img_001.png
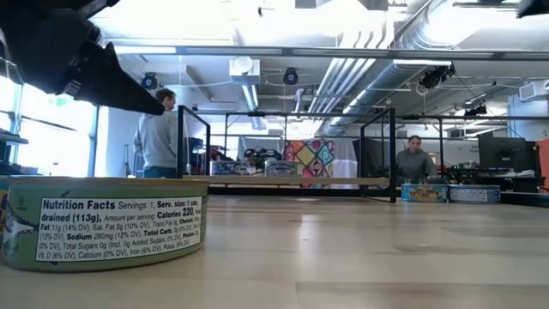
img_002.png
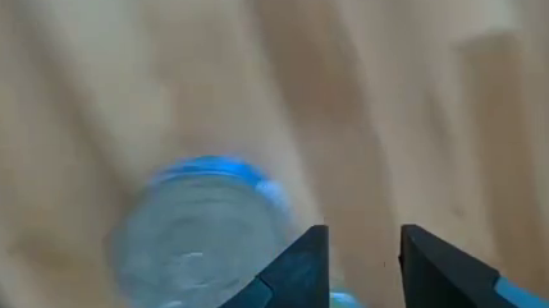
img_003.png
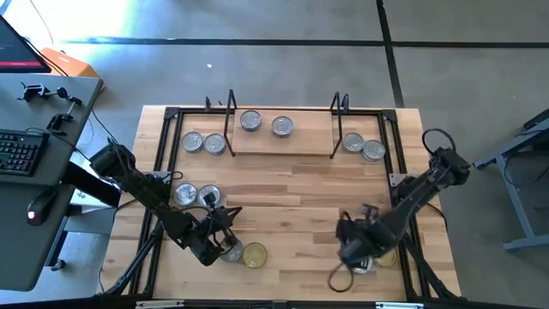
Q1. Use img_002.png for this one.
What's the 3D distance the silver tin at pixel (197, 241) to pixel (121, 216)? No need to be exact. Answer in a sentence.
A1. The silver tin at pixel (197, 241) and pixel (121, 216) are 54mm apart.

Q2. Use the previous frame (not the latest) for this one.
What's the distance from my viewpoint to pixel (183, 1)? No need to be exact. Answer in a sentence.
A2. The camera is separated from pixel (183, 1) by 206mm.

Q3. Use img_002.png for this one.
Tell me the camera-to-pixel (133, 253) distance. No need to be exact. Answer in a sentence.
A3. The estimated depth of pixel (133, 253) from the camera is 204mm.

